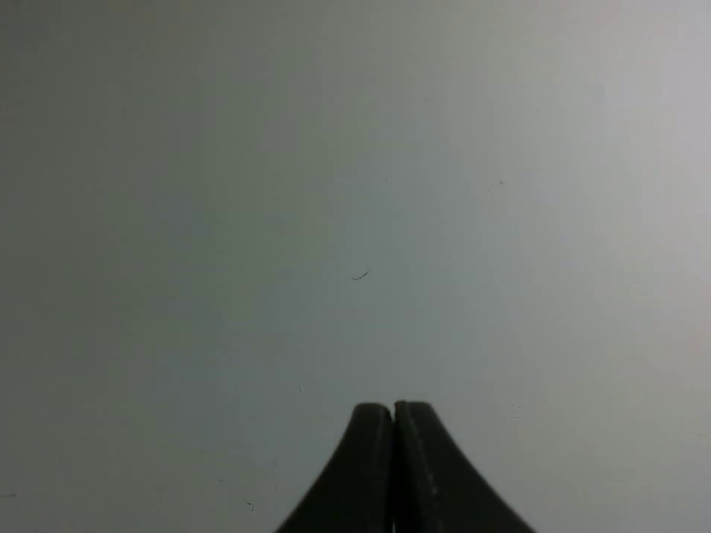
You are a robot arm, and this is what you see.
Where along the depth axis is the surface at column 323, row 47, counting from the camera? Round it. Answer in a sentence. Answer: From the viewpoint of this photo, the surface at column 323, row 47 is 83 cm away.
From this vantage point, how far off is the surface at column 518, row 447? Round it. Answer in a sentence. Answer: The surface at column 518, row 447 has a depth from the camera of 78 cm.
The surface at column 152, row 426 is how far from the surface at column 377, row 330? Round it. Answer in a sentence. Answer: The segment joining the surface at column 377, row 330 and the surface at column 152, row 426 has a length of 31 cm.
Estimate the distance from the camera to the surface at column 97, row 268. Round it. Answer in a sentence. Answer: The picture puts the surface at column 97, row 268 at a depth of 85 cm.
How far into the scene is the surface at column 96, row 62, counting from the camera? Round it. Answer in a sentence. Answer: The surface at column 96, row 62 is at a depth of 84 cm.
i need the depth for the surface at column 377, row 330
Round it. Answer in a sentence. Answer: From where the picture was taken, the surface at column 377, row 330 is about 81 cm away.
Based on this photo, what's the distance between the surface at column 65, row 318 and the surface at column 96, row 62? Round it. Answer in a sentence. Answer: distance from the surface at column 65, row 318 to the surface at column 96, row 62 is roughly 32 cm
